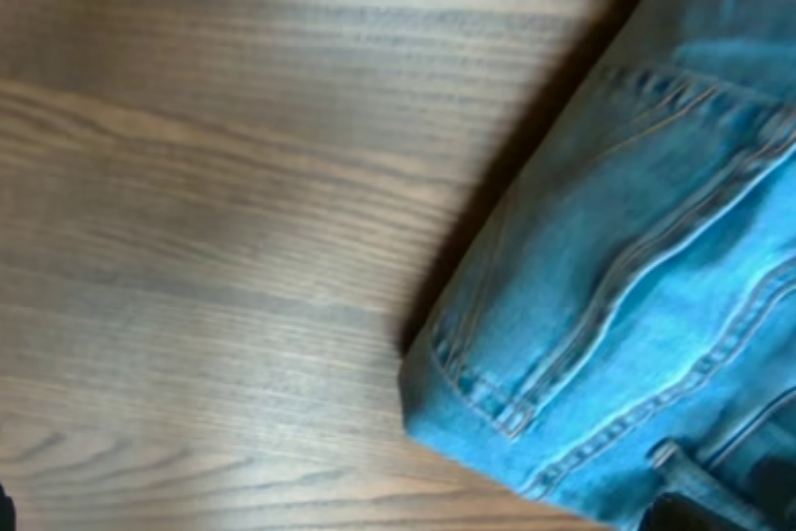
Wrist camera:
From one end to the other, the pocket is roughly 14.1 cm.
